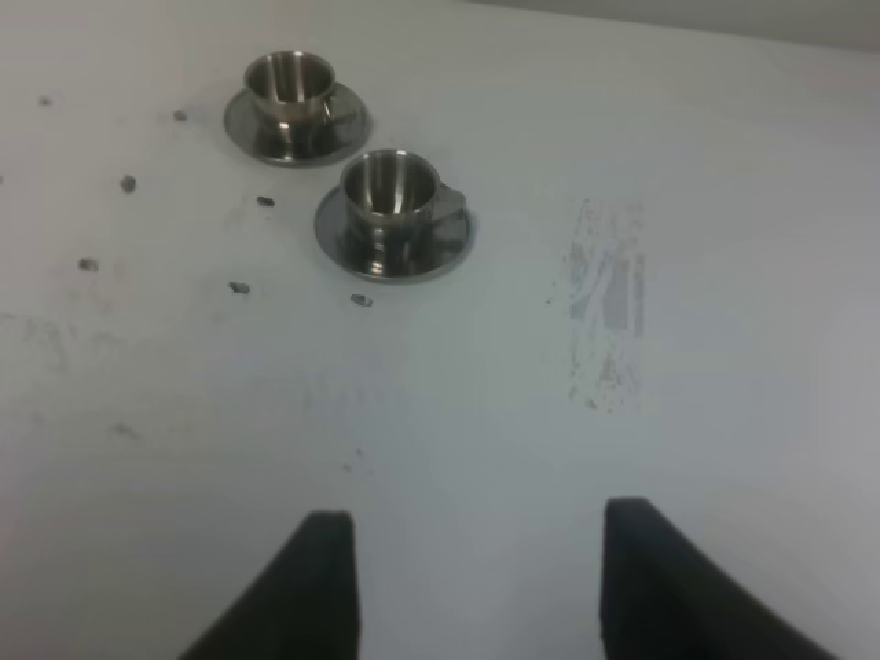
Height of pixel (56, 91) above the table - 0 centimeters
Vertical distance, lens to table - 36 centimeters
